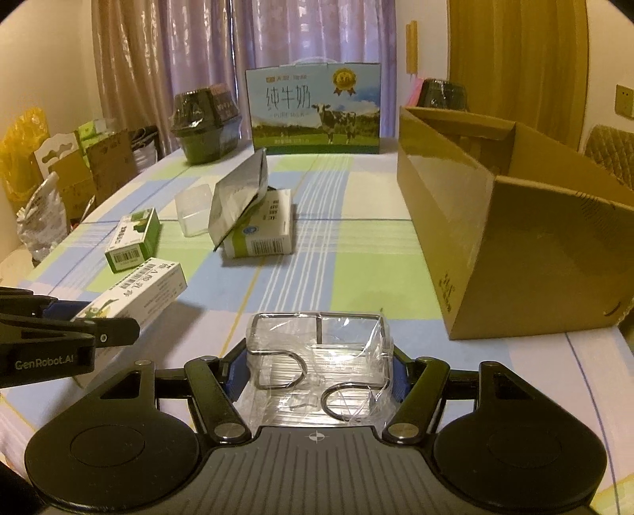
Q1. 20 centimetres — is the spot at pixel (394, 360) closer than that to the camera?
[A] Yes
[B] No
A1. A

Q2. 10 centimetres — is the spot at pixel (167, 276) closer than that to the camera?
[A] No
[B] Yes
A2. A

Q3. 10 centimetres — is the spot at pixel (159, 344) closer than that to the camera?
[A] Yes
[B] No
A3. B

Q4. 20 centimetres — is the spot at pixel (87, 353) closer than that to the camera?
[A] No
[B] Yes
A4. B

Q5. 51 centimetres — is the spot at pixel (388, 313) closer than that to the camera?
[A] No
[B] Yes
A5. B

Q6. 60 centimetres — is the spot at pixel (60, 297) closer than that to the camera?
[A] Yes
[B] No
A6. A

